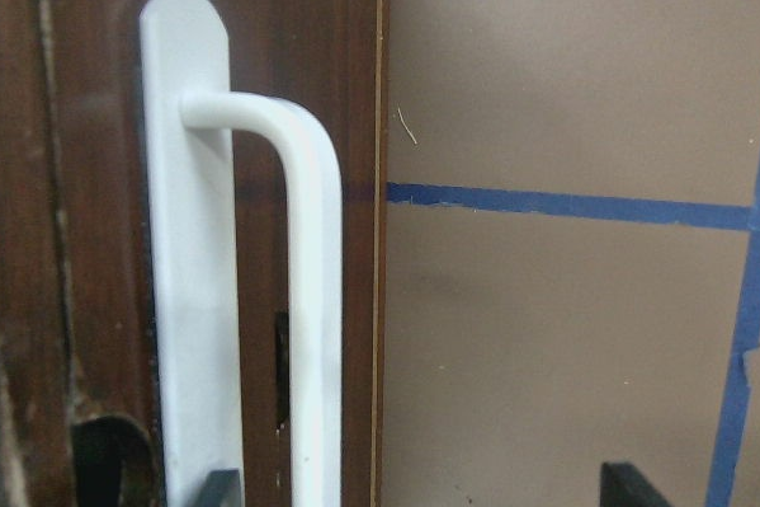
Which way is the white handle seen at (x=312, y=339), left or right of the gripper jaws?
Left.

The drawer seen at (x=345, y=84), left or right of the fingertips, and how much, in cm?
2.3 centimetres left.

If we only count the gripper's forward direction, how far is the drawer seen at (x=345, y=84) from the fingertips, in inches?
Approximately 3.1 inches.

